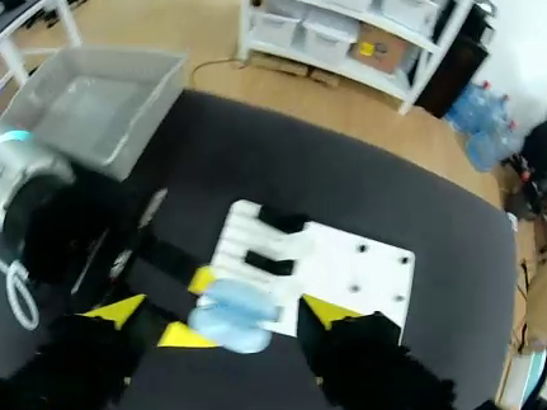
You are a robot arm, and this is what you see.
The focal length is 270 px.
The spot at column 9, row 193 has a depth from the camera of 13 centimeters.
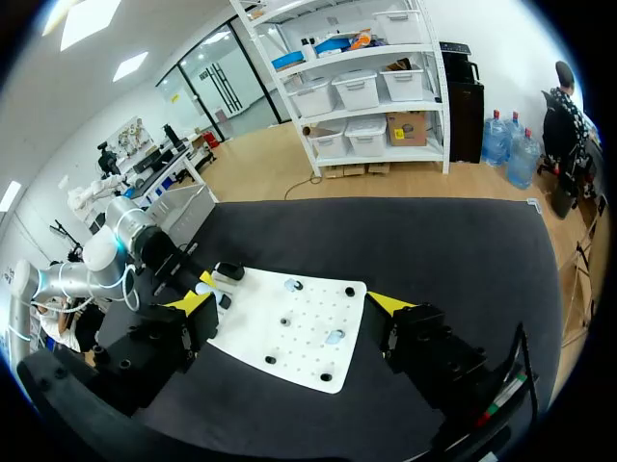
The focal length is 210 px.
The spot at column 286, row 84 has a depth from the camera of 137 centimeters.
